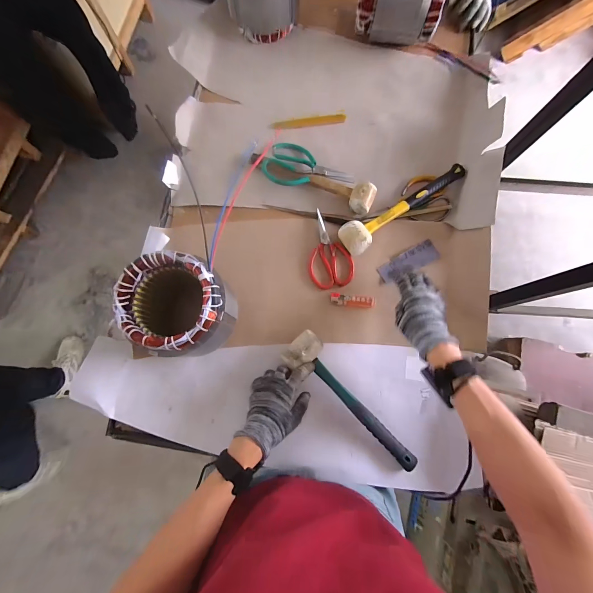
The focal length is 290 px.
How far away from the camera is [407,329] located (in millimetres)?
456

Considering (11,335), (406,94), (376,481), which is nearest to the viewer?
(376,481)

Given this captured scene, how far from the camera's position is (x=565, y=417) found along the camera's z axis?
2.186ft

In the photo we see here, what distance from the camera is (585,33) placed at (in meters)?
1.533

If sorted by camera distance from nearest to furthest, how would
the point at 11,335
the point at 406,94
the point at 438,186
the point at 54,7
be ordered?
the point at 438,186, the point at 406,94, the point at 54,7, the point at 11,335

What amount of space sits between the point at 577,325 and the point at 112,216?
7.182 ft

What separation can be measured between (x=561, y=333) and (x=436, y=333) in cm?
130.0

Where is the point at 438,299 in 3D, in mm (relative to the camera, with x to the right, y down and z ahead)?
(226, 4, 462)

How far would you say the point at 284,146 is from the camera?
612 millimetres

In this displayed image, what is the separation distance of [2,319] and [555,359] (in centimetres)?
239.9

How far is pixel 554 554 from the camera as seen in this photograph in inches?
10.30

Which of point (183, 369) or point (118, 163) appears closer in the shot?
point (183, 369)

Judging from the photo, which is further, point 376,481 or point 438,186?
point 438,186

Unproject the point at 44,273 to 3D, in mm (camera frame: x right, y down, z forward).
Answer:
(-1180, -107, 1353)

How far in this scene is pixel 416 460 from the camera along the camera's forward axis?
490 mm

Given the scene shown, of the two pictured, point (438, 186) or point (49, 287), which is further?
point (49, 287)

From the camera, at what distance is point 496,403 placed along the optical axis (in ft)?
1.177

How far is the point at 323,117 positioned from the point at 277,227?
276mm

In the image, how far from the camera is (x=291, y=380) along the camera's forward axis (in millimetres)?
465

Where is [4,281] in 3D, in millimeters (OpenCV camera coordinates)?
(-1308, -69, 1295)

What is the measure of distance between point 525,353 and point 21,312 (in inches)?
87.76

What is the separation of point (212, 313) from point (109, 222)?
4.341ft

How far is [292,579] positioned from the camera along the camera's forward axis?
0.225 m
